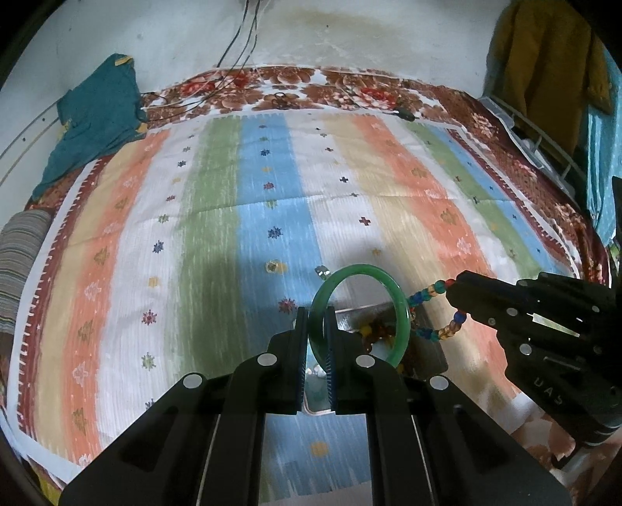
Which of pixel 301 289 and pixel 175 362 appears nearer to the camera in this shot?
pixel 175 362

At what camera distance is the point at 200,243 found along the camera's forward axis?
1.069 feet

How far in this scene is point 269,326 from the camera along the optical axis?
10.70 inches

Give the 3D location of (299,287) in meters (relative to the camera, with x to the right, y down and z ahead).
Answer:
(-0.020, 0.039, 0.308)

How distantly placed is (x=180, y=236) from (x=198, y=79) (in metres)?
0.78

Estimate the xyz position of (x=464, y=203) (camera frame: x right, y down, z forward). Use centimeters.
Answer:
(33.7, -12.0, 45.5)

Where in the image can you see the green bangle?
(400, 311)

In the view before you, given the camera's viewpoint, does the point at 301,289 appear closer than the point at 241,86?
Yes

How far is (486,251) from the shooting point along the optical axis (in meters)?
0.38

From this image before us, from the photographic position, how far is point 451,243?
14.93 inches

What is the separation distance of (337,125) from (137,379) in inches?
27.38

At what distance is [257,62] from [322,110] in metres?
0.40

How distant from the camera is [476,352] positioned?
260 mm

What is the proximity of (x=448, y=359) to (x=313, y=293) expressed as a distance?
0.659 ft

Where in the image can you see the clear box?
(435, 350)

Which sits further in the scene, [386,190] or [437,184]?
[437,184]

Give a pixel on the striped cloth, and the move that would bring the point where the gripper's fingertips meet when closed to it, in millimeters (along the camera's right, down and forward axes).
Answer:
(218,218), offset (-155, -96, 227)

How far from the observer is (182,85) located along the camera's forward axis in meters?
0.65

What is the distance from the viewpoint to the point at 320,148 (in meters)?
0.50

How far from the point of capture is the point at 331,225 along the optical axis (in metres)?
0.37
